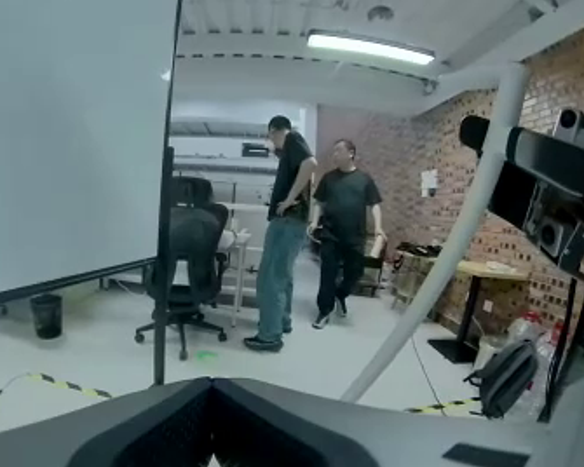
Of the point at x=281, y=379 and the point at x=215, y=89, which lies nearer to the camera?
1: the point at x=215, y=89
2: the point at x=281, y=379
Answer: 2: the point at x=281, y=379
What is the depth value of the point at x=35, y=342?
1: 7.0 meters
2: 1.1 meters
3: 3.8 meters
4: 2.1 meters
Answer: 2: 1.1 meters
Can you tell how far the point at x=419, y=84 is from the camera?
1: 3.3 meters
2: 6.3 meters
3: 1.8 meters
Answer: 1: 3.3 meters
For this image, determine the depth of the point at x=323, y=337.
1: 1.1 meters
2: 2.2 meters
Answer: 2: 2.2 meters
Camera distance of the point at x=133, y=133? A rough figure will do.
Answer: 0.5 meters.
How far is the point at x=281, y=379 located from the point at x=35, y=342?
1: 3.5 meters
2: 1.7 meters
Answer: 2: 1.7 meters
